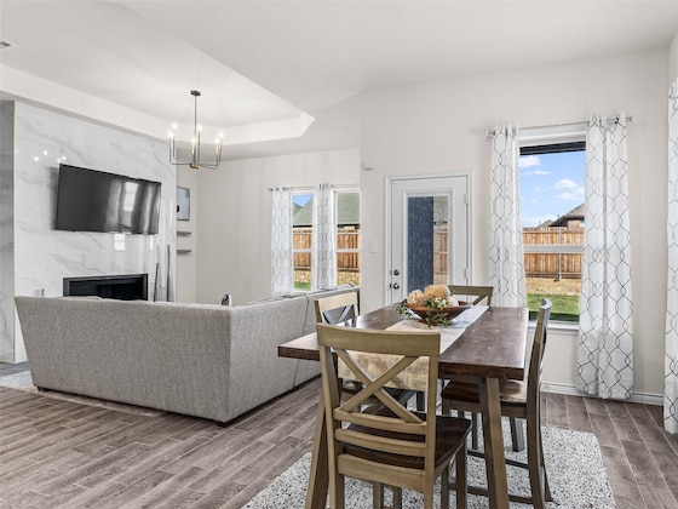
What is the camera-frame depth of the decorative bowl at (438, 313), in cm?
210.4
